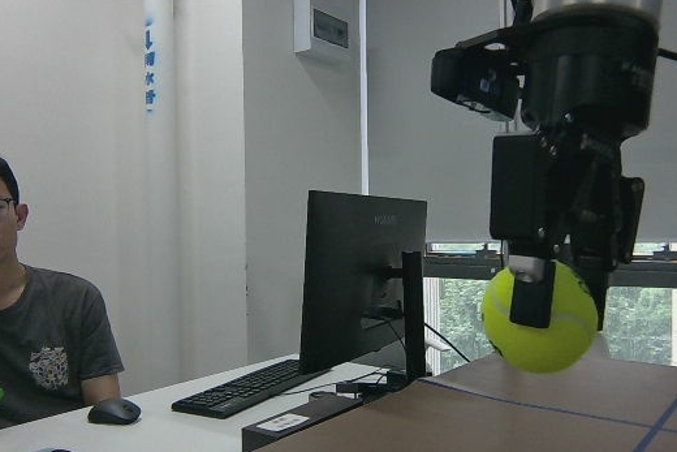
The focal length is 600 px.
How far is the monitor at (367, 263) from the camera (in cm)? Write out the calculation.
True span ≈ 31.7 cm
Endpoints: (362, 354), (371, 196)
Span in pixels = √((371 − 362)² + (354 − 196)²) = 158 px
Distance from the camera = focal length × true span / span in pixels = 600 × 31.7 / 158 = 120.4 cm
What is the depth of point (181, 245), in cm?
259.7
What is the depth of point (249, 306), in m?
2.42
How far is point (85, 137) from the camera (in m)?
2.44
